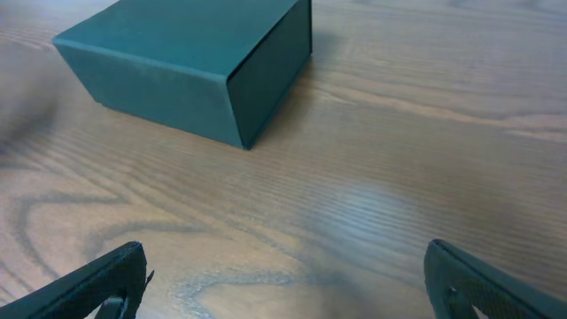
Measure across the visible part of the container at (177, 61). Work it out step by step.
True size ≈ 23.9 cm
Opposite edges: (75, 74), (299, 74)
Apparent size = 299 − 75 = 224 px
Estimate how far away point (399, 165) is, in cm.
25.3
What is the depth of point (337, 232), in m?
0.221
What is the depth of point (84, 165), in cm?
29.1
